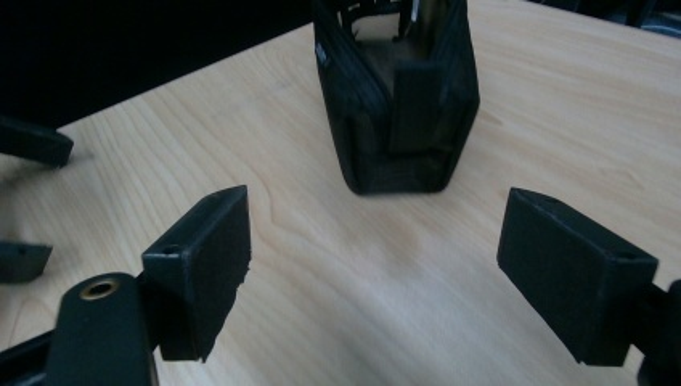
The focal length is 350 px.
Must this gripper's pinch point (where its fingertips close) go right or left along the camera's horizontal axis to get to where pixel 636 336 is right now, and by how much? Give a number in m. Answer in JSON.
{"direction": "right", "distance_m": 0.047}

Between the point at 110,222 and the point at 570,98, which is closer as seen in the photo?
the point at 110,222

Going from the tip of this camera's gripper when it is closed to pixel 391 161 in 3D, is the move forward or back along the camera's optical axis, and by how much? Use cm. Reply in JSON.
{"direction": "forward", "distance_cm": 6.5}

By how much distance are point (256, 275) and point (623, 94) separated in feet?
0.92

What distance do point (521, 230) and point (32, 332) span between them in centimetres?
21.0

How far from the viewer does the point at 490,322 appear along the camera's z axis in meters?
0.15

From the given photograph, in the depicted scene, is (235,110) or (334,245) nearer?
(334,245)

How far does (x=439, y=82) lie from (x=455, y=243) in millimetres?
80

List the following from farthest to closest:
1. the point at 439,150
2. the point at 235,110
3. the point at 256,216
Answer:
the point at 235,110
the point at 256,216
the point at 439,150

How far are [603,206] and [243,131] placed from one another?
227 mm

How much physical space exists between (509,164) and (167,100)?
0.27m

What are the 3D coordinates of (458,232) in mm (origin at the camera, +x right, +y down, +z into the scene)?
(61, 21, 180)

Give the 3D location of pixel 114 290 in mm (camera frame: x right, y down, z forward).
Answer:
(-40, 17, 62)

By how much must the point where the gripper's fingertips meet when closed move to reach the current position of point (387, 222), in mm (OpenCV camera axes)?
(17, 10, 75)

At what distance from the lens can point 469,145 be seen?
224mm

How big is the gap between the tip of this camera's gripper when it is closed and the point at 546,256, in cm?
5.1

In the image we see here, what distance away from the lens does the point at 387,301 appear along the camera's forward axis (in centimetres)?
15.8

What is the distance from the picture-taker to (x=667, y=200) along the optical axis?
183 millimetres

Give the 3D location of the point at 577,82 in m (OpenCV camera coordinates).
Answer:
(0.179, -0.083, 0.261)

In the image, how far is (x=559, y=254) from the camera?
7.6cm

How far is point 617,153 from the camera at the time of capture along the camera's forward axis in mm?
209

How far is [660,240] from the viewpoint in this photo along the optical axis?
0.17m

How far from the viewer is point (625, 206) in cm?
18.3

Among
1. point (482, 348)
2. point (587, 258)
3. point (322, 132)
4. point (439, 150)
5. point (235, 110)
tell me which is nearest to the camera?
point (587, 258)

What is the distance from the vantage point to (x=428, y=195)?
0.20 meters

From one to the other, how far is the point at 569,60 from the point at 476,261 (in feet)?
0.72

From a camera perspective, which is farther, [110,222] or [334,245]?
[110,222]
